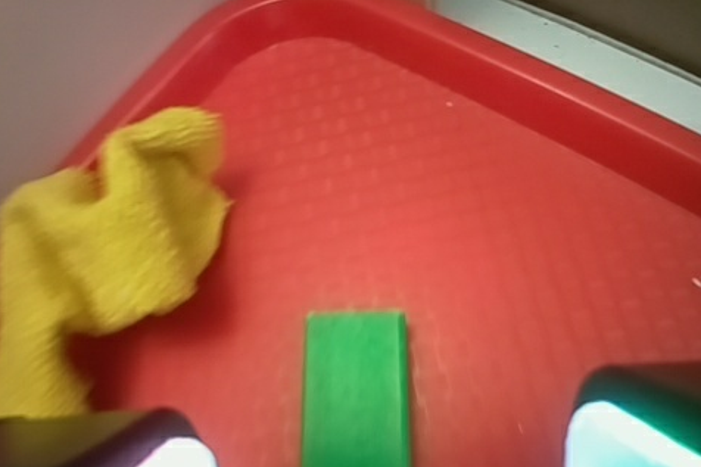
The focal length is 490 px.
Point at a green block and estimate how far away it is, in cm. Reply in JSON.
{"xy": [355, 410], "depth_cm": 13.5}
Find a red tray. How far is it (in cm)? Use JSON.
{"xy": [555, 233], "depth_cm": 16.5}
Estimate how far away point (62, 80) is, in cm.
16.6
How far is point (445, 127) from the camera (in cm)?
18.3
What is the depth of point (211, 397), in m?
0.156
